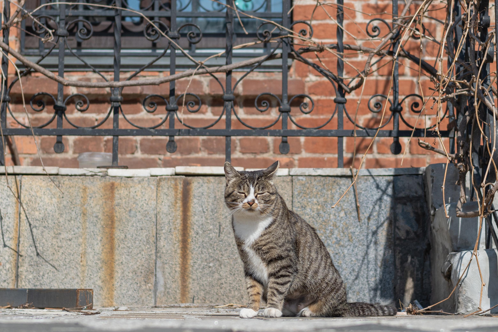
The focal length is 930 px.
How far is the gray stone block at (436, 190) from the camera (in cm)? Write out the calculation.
Endpoints: (433, 163), (433, 215)
Physical size ~ 30.9 cm
Apparent size = 215 - 163 = 52 px
Distance from the camera = focal length * physical size / apparent size = 930 * 30.9 / 52 = 552.6 cm
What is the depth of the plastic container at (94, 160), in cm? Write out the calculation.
Endpoints: (77, 160), (112, 160)
Physical size ~ 27.2 cm
Apparent size = 112 - 77 = 35 px
Distance from the camera = focal length * physical size / apparent size = 930 * 27.2 / 35 = 722.7 cm
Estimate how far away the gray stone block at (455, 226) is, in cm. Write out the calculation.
Endpoints: (454, 202), (454, 251)
Physical size ~ 25.8 cm
Apparent size = 251 - 202 = 49 px
Distance from the camera = focal length * physical size / apparent size = 930 * 25.8 / 49 = 489.7 cm
